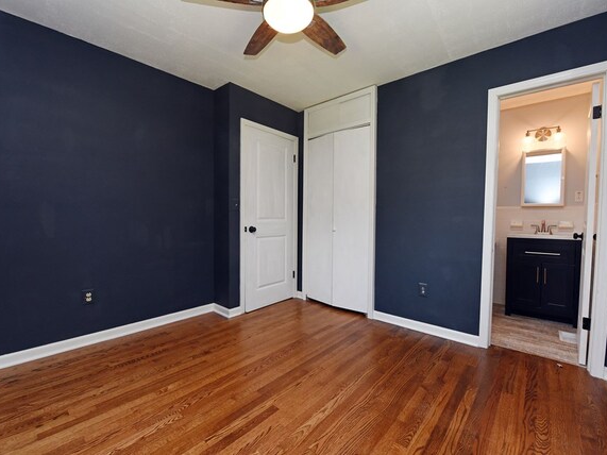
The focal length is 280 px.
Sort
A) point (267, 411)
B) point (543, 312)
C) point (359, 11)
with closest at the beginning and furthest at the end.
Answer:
1. point (267, 411)
2. point (359, 11)
3. point (543, 312)

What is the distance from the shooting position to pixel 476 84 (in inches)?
94.3

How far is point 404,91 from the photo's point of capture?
111 inches

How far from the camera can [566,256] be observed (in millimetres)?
2847

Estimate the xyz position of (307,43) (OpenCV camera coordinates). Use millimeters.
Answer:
(40, -1537, 2317)

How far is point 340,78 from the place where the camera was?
113 inches

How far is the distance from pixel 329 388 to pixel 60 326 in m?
2.23

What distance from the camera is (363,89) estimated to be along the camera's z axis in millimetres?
3102

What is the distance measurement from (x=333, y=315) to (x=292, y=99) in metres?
2.66

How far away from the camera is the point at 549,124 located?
3.27 m

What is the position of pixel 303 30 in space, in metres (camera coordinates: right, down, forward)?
(0.00, -1.20, 1.69)

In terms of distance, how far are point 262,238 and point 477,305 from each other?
2.37m

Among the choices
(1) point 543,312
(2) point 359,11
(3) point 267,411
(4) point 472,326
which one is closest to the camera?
(3) point 267,411

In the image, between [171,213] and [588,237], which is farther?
[171,213]

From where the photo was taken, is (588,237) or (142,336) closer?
(588,237)

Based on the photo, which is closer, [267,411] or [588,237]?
[267,411]

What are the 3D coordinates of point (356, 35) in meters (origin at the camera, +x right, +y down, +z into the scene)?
(0.43, -1.52, 2.20)

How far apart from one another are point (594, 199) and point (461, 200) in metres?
0.86

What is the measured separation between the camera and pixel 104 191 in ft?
8.35

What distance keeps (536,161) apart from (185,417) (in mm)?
4373

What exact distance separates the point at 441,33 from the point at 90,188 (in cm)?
317

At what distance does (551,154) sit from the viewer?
3.25 meters

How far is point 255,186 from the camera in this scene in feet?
11.1
